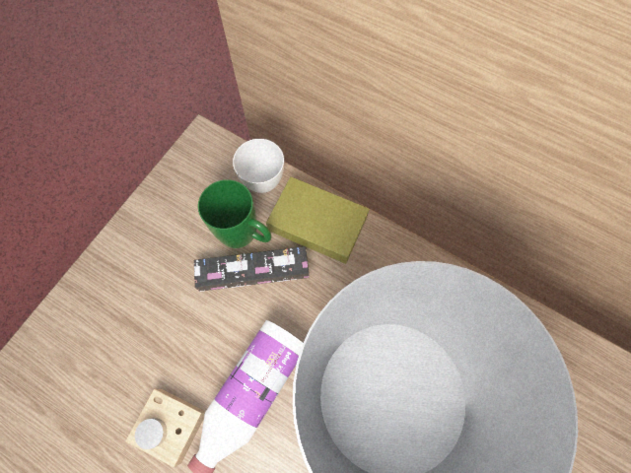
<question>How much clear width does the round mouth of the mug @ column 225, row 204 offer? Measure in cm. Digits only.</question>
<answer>6.8</answer>
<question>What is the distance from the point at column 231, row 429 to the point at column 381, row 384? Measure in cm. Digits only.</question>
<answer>19.8</answer>
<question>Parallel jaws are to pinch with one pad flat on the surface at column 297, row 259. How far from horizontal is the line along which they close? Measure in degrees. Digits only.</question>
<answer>90</answer>
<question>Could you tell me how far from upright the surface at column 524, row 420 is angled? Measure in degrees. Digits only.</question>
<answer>6</answer>
